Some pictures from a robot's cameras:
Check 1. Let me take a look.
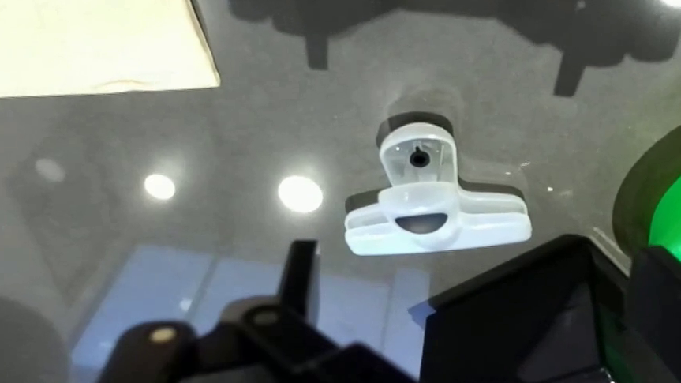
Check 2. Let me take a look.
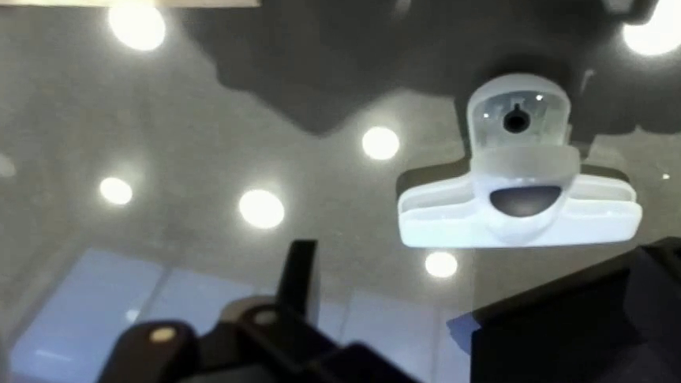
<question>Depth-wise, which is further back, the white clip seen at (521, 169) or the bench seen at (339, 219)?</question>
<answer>the bench</answer>
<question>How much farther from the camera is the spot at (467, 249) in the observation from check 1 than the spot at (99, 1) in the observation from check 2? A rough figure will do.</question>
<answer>8 cm</answer>
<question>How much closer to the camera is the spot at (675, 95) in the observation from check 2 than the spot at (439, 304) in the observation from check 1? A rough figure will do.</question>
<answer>14 cm</answer>
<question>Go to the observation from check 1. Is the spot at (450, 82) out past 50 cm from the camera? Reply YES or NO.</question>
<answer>NO</answer>
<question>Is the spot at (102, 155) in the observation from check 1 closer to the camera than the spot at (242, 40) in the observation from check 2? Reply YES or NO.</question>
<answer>NO</answer>
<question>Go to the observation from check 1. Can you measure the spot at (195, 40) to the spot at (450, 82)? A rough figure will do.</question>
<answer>11 cm</answer>
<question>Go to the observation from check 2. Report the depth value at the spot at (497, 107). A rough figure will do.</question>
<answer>19 cm</answer>
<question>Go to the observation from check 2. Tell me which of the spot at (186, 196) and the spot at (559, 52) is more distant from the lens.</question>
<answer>the spot at (186, 196)</answer>
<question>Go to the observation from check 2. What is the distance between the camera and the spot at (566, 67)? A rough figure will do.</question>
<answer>19 cm</answer>
